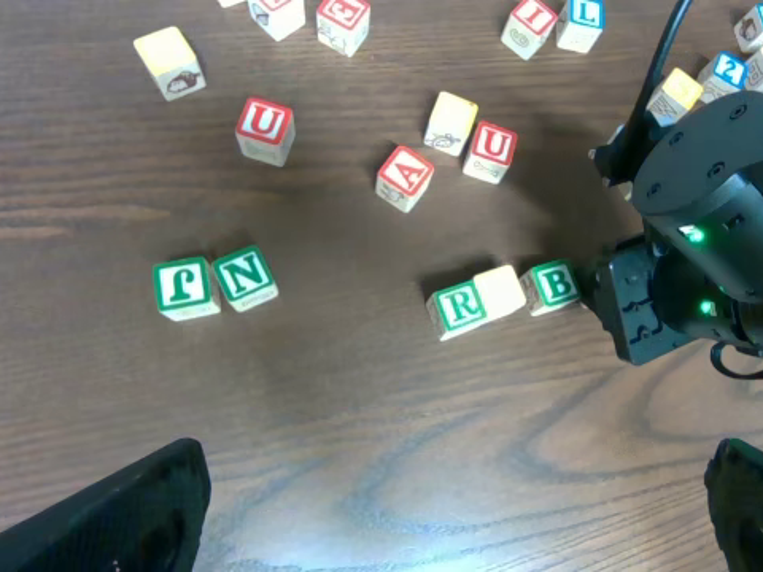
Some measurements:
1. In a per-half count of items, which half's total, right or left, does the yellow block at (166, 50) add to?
Left
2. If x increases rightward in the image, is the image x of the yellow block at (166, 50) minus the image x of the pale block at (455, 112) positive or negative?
Negative
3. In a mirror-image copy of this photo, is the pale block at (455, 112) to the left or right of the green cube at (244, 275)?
Left
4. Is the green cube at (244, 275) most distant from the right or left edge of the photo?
Right
